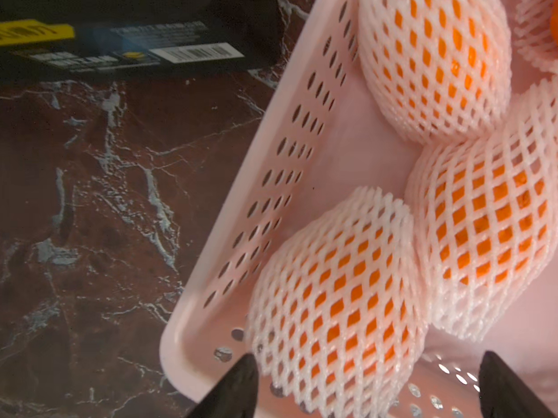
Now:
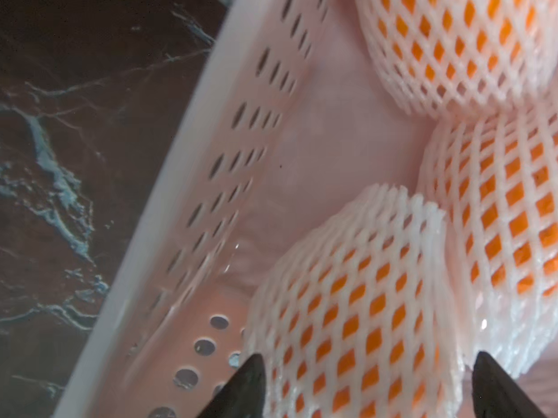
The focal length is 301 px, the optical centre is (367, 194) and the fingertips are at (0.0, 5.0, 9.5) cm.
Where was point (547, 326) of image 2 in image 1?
[498, 302]
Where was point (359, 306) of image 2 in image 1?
[346, 269]
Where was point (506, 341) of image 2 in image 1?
[465, 310]
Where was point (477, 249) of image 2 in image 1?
[448, 237]
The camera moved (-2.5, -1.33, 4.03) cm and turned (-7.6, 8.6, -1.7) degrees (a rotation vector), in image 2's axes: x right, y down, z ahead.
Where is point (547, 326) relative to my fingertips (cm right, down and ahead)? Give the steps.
Same point in image 1: (498, 302)
Lens distortion: small
Without the rotation = (498, 302) rotated by (7.6, -8.6, 1.7) degrees = (441, 257)
Shift in x = 441 - 547 = -106 px
Pixels from centre = 441 - 367 = 74 px
Depth = (focal length * move right - pixels from centre * move ahead) / shift = (301 * (-2.5) - 74 * 4.03) / (-106) = (-752.5 - 298.22) / (-106) = -1050.72 / (-106) = 9.9 cm
Right of the camera ~ 5.9 cm
Down from the camera ~ 4.1 cm
From the fingertips = (right, down, depth) - fingertips = (5.9, 4.1, 9.9) - (0.0, 5.0, 9.5) = (5.9, -0.9, 0.4) cm
Between the fingers? no
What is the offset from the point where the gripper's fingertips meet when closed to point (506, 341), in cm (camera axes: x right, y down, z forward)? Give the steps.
Same point in image 1: (465, 310)
Lens distortion: small
Without the rotation = (465, 310) rotated by (7.6, -8.6, 1.7) degrees = (411, 265)
Shift in x = 411 - 506 = -95 px
Pixels from centre = 411 - 367 = 44 px
Depth = (focal length * move right - pixels from centre * move ahead) / shift = (301 * (-2.5) - 44 * 4.03) / (-95) = (-752.5 - 177.32) / (-95) = -929.82 / (-95) = 9.8 cm
Right of the camera ~ 4.5 cm
Down from the camera ~ 4.5 cm
From the fingertips = (right, down, depth) - fingertips = (4.5, 4.5, 9.8) - (0.0, 5.0, 9.5) = (4.5, -0.5, 0.3) cm
Between the fingers? maybe
